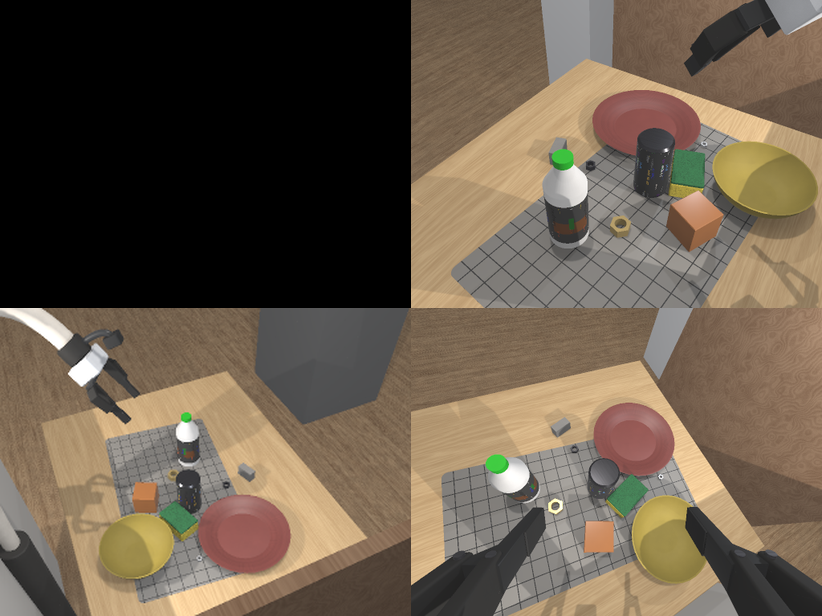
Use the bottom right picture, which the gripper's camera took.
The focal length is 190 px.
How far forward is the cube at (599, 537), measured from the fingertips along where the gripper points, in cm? 21.7 centimetres
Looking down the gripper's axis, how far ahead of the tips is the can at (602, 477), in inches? 9.4 inches
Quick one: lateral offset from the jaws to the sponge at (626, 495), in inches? right 1.1 inches
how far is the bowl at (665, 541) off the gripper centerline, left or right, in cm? right 12.6 centimetres
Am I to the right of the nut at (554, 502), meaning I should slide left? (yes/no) yes
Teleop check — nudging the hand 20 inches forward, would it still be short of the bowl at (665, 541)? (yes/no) no
